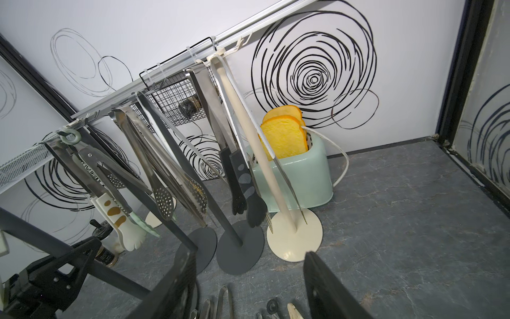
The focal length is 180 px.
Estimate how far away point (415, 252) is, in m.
0.331
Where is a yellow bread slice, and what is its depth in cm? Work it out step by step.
Position in the image: (287, 110)
Opposite edges: (266, 113), (301, 115)
Span in pixels = √((301 − 266)² + (115 − 113)²) = 35 px
Physical span ≈ 8.6 cm
Distance from the camera = focal length × physical span ÷ span in pixels = 180 × 8.6 ÷ 35 = 44.2 cm
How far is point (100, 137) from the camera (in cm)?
80.3
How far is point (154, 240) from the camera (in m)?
0.629
